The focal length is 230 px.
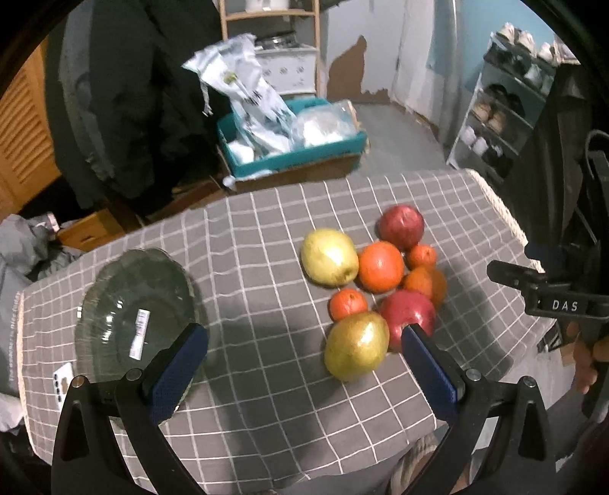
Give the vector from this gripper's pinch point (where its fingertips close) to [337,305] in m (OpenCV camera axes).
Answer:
(0.039, 0.021, 0.129)

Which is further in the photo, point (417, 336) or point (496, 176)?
point (496, 176)

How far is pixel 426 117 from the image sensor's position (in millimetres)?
1364

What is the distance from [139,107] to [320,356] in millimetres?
592

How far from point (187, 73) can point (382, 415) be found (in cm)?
70.8

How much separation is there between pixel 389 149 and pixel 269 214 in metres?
1.082

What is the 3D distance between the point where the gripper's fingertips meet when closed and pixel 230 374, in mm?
150

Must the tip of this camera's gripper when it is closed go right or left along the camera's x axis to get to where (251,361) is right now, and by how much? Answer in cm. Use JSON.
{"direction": "left", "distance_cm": 5.6}

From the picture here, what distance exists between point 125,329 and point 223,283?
0.179 metres

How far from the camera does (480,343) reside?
24.4 cm

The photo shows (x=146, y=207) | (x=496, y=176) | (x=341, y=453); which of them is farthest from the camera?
(x=496, y=176)

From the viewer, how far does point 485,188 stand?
397 millimetres

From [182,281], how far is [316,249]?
0.534 feet

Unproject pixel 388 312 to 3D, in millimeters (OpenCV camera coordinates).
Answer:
(92, 60, 235)

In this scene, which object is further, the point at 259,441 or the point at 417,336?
the point at 259,441

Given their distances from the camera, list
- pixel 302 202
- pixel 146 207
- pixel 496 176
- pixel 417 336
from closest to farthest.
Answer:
pixel 417 336
pixel 302 202
pixel 146 207
pixel 496 176

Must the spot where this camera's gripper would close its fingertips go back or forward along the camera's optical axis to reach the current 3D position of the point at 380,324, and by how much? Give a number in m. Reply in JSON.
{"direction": "forward", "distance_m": 0.078}

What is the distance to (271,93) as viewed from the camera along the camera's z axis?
1.750ft

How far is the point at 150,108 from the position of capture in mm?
382

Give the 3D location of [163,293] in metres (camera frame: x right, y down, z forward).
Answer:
(-0.192, 0.050, 0.277)

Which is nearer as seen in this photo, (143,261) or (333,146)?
(143,261)

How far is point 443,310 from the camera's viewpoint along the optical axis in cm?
28.7

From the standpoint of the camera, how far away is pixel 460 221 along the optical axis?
0.376 m

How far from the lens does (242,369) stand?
22.6cm

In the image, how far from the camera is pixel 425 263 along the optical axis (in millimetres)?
293

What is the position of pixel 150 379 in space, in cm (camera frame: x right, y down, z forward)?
(-5.4, 4.3, 6.1)

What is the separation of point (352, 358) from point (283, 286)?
0.131 metres
